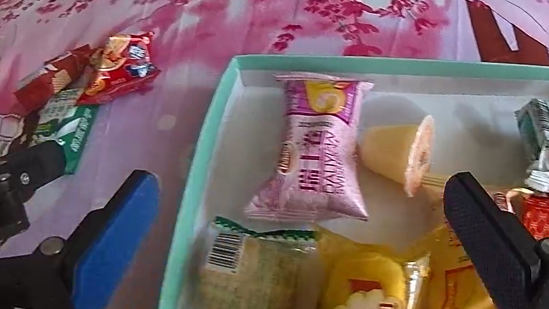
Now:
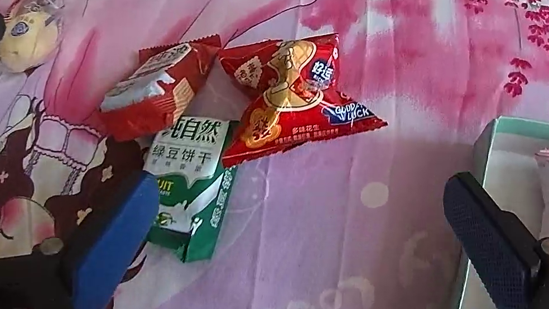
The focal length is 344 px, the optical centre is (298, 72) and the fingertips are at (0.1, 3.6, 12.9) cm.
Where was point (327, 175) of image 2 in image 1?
[140, 114]
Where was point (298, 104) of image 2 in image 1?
[110, 66]
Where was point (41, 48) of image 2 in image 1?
out of view
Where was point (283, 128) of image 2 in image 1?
[106, 82]
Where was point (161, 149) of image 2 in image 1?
[48, 109]
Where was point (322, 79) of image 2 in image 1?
[137, 56]
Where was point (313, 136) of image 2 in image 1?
[124, 87]
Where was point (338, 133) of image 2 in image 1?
[141, 85]
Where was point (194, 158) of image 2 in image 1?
[63, 109]
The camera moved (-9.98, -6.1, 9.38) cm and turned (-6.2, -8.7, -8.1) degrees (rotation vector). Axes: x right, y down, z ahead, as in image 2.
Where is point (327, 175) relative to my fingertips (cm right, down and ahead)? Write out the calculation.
In image 1: (140, 114)
Lens distortion: too large to triangulate
Depth ≈ 16.8 cm
Right of the camera ≈ 1.5 cm
Down from the camera ≈ 5.2 cm
From the fingertips = (right, down, depth) − fingertips = (1.5, 5.2, 16.8) − (0.1, 3.6, 12.9) = (1.4, 1.6, 3.9) cm
Between the fingers? no
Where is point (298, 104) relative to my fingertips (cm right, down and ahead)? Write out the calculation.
In image 1: (110, 66)
Lens distortion: too large to triangulate
Depth ≈ 14.9 cm
Right of the camera = (x − centre x) × depth / focal length = (298 − 298) × 14.9 / 344 = 0.0 cm
Down from the camera = (y − centre y) × depth / focal length = (104 − 72) × 14.9 / 344 = 1.4 cm
From the fingertips = (right, down, depth) − fingertips = (0.0, 1.4, 14.9) − (0.1, 3.6, 12.9) = (-0.1, -2.2, 2.0) cm
Between the fingers? no
